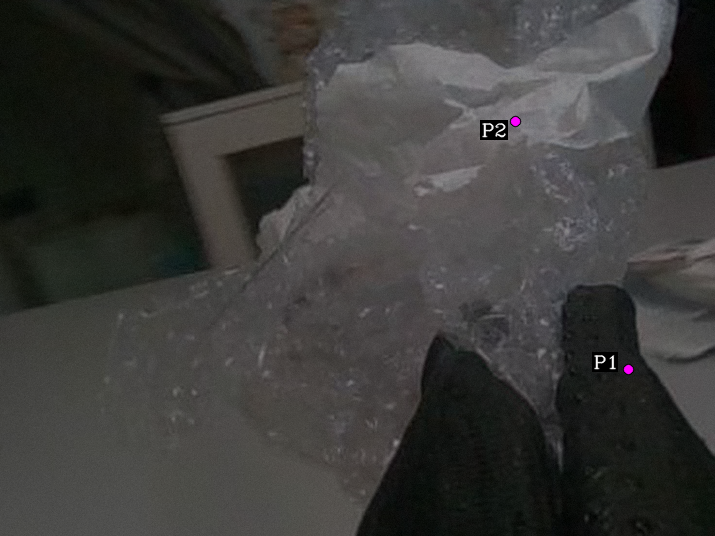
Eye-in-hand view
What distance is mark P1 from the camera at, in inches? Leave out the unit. 2.9
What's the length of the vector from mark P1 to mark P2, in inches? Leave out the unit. 2.1
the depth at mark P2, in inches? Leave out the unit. 4.6
